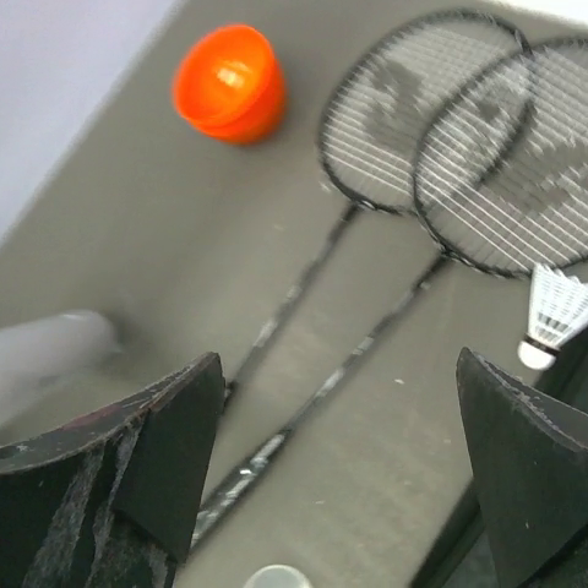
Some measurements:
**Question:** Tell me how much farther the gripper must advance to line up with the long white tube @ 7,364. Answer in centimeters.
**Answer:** 12.3 centimeters.

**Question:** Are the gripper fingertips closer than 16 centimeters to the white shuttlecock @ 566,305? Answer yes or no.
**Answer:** No.

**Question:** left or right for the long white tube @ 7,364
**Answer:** Left.

